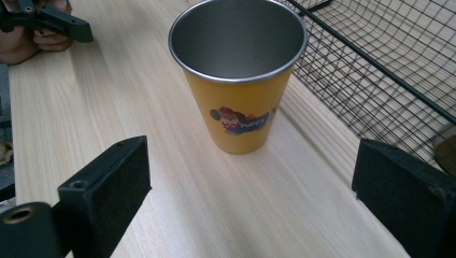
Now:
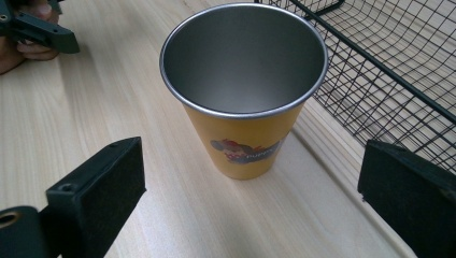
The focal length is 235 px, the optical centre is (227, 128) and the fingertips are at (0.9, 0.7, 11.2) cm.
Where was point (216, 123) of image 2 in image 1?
[215, 89]
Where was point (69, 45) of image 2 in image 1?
[84, 35]
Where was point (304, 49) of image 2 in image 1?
[289, 32]
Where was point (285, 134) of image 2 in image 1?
[275, 105]
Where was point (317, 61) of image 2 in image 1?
[298, 40]
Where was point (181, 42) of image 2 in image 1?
[187, 24]
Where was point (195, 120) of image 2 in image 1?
[196, 90]
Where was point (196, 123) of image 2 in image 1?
[197, 92]
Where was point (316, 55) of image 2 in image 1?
[297, 35]
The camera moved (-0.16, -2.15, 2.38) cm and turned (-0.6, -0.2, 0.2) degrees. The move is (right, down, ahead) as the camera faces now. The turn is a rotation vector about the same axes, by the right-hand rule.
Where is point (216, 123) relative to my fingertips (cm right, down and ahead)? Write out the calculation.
In image 1: (215, 89)
Lens distortion: small
Corrected for the turn = (215, 89) rotated by (0.6, 0.2, -0.2) degrees = (216, 87)
Parallax in y = 87 - 123 = -36 px
Pixels from centre = 87 - 128 = -41 px
Depth = (focal length * move down - pixels from centre * move ahead) / parallax = (235 * (-2.15) - (-41) * 2.38) / (-36) = (-505.25 - (-97.58)) / (-36) = -407.67 / (-36) = 11.3 cm
Right of the camera = (x - centre x) * depth / focal length = (216 - 227) * 11.3 / 235 = -0.5 cm
Down from the camera = (y - centre y) * depth / focal length = (123 - 128) * 11.3 / 235 = -0.2 cm
From the fingertips = (right, down, depth) - fingertips = (-0.5, -0.2, 11.3) - (0.9, 0.7, 11.2) = (-1.4, -0.9, 0.1) cm
Between the fingers? yes
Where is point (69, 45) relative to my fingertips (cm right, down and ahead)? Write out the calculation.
In image 1: (84, 35)
Lens distortion: small
Corrected for the turn = (84, 35) rotated by (0.6, 0.2, -0.2) degrees = (84, 33)
Parallax in x = 84 - 69 = 15 px
Pixels from centre = 84 - 227 = -143 px
Depth = (focal length * move right - pixels from centre * move ahead) / parallax = (235 * (-0.16) - (-143) * 2.38) / 15 = (-37.6 - (-340.34)) / 15 = 302.74 / 15 = 20.2 cm
Right of the camera ~ -13.8 cm
Down from the camera ~ -7.2 cm
From the fingertips = (right, down, depth) - fingertips = (-13.8, -7.2, 20.2) - (0.9, 0.7, 11.2) = (-14.7, -7.9, 9.0) cm
Between the fingers? no
